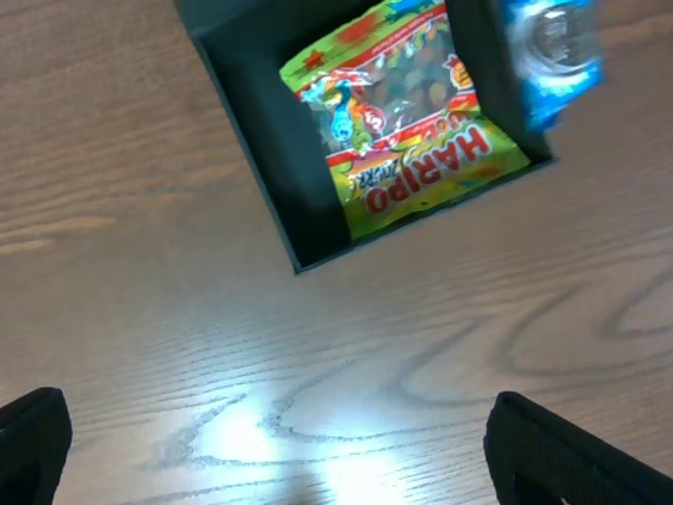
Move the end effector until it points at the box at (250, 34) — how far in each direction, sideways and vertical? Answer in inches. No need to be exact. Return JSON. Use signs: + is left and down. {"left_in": 1, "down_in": -3}
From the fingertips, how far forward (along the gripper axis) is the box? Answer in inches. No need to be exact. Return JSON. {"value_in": 12}
